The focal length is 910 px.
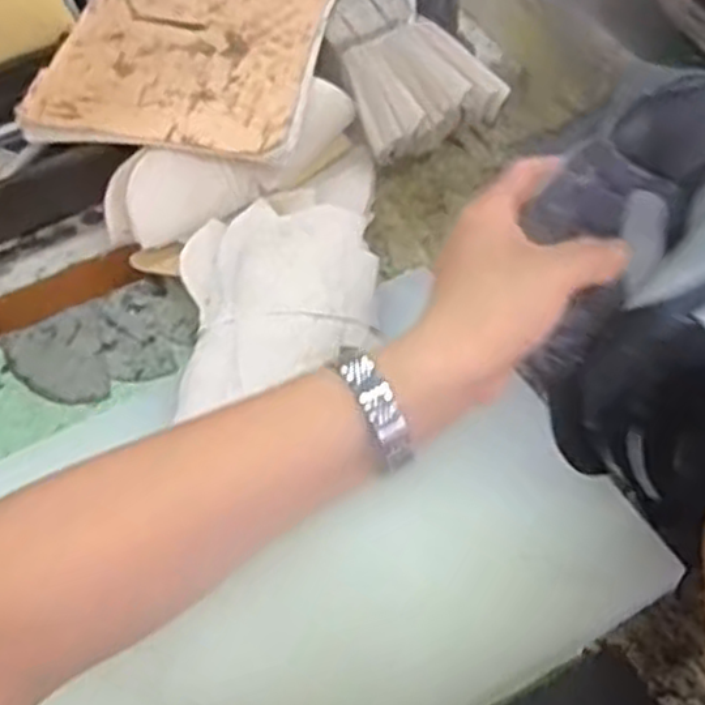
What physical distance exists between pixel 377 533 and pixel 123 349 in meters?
0.227

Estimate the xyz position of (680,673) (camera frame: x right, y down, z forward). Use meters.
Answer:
(0.169, 0.165, 0.449)

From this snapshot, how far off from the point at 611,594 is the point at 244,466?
222mm

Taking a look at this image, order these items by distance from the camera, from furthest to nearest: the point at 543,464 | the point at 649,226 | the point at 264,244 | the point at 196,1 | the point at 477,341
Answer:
the point at 196,1, the point at 264,244, the point at 543,464, the point at 649,226, the point at 477,341

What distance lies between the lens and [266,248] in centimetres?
58.8

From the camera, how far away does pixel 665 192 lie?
401 mm

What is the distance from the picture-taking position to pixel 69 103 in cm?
63.9

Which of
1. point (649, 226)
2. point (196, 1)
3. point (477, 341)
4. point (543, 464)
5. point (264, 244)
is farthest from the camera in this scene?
point (196, 1)

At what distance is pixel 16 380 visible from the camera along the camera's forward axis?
1.902 ft

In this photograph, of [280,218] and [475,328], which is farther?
[280,218]

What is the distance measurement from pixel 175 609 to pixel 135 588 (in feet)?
0.090

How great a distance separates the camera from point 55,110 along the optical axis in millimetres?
636

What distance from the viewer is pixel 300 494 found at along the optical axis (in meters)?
0.360

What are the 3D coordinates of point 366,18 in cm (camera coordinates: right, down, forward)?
(1.1, -24.0, 68.7)

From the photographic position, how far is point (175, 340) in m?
0.598

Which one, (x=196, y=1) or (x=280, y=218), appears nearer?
(x=280, y=218)

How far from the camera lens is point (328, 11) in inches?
26.98

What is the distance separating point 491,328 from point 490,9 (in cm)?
48.9

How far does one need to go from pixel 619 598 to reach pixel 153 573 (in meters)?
0.249

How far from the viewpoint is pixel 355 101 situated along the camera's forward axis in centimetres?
65.4

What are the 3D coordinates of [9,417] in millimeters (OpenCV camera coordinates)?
(-212, 42, 564)

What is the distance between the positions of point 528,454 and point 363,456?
131 mm

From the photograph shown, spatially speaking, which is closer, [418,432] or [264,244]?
[418,432]
